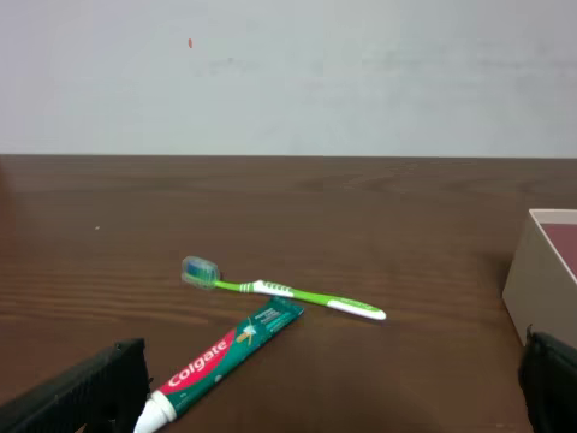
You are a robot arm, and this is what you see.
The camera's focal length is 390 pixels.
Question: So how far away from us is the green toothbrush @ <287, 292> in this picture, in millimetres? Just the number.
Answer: 347

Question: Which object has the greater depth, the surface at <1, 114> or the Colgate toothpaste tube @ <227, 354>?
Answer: surface at <1, 114>

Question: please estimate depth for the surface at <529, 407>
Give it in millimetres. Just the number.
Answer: 80

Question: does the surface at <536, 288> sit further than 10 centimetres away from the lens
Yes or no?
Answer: yes

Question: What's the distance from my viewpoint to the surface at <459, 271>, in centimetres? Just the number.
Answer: 36.7

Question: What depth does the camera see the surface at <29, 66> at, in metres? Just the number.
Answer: 0.604

